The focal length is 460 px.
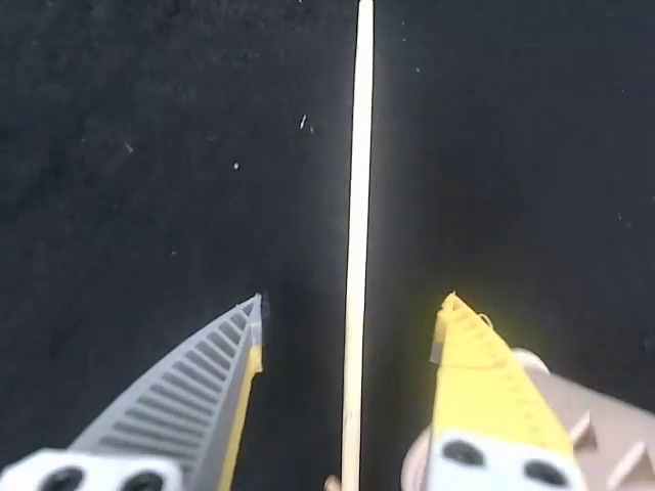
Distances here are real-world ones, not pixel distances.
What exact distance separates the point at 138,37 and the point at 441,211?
0.363 feet

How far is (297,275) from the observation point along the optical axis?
151mm

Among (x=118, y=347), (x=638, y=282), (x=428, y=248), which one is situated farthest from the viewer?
(x=638, y=282)

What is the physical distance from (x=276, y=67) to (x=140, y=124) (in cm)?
4.5

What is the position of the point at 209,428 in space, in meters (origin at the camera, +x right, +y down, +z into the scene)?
(-0.019, 0.035, 0.086)

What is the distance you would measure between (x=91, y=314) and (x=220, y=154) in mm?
60

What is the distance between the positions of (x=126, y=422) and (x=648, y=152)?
0.21 m

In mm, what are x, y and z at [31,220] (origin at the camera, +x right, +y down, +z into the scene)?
(-79, -5, 130)

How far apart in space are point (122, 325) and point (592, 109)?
0.18m

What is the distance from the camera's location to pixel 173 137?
0.14m

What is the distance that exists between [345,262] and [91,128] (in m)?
0.09

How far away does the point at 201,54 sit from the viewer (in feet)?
0.46

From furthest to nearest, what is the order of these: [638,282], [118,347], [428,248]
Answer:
[638,282] > [428,248] > [118,347]

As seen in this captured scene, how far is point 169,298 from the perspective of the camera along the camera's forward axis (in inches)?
5.57

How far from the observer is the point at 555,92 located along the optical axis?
17.3 centimetres

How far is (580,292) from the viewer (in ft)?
0.60

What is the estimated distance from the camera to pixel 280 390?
15.2cm

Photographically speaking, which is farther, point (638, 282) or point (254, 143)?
point (638, 282)

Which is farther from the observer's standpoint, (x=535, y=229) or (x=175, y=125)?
(x=535, y=229)

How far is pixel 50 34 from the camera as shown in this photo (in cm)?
12.8

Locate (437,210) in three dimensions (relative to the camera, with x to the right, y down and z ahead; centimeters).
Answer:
(4.3, -1.0, 16.3)

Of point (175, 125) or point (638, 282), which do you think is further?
point (638, 282)

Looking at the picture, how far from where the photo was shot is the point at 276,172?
0.484 ft
